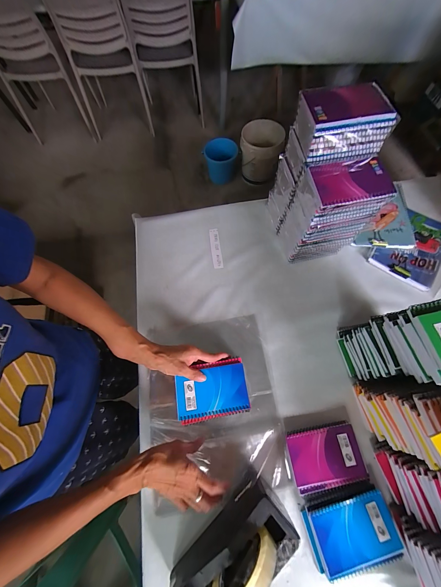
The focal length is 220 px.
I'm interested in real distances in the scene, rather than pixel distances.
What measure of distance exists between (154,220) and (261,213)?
306 mm

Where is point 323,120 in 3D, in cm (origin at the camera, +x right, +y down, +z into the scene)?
(16.0, -26.9, 34.8)

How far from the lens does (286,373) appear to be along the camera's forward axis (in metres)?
0.48

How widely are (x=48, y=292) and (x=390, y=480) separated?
2.208 ft

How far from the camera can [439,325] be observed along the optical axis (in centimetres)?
29.3

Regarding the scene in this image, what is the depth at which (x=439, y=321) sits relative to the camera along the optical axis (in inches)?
11.64

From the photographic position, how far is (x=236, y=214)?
2.085 feet

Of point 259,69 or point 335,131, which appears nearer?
point 335,131

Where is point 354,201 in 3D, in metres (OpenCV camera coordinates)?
(0.224, -0.153, 0.372)

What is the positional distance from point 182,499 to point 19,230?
18.40 inches

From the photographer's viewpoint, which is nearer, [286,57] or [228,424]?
[228,424]

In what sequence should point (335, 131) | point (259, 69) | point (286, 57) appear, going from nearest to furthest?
point (335, 131)
point (286, 57)
point (259, 69)

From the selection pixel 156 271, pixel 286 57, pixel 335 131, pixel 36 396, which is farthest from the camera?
pixel 286 57

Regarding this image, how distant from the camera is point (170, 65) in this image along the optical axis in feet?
6.25

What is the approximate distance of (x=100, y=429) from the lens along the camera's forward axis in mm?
509

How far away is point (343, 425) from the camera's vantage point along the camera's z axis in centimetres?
42.9

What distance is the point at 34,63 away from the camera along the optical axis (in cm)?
175.9

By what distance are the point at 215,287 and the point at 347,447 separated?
16.51 inches

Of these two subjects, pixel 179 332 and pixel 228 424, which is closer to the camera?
pixel 228 424

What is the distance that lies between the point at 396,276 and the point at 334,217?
29.9 centimetres

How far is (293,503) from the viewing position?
0.41 m

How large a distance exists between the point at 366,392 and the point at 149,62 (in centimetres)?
268.0

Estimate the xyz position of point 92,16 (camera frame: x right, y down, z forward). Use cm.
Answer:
(-84.1, -182.5, 147.1)
